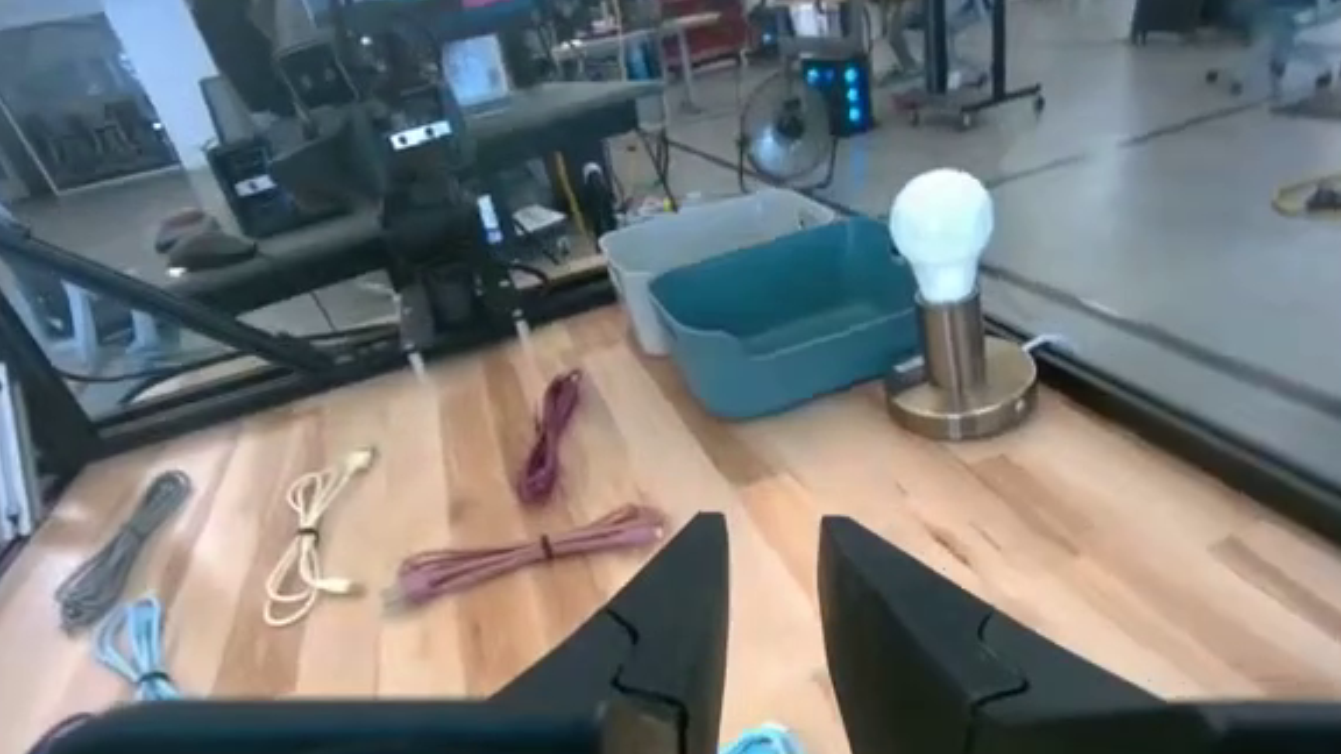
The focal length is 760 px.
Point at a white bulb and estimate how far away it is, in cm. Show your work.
Location: (941, 222)
Opposite edges: (920, 175), (974, 284)
Size in pixels = √((974 − 920)² + (284 − 175)²) = 122 px
Real size ≈ 7.1 cm
Distance from the camera = focal length × real size / size in pixels = 760 × 7.1 / 122 = 44.2 cm
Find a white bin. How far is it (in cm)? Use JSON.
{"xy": [708, 229], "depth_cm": 74.0}
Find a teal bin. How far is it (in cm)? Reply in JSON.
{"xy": [785, 315], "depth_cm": 64.3}
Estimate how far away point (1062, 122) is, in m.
4.261
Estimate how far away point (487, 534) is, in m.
0.481
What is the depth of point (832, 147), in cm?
413.0
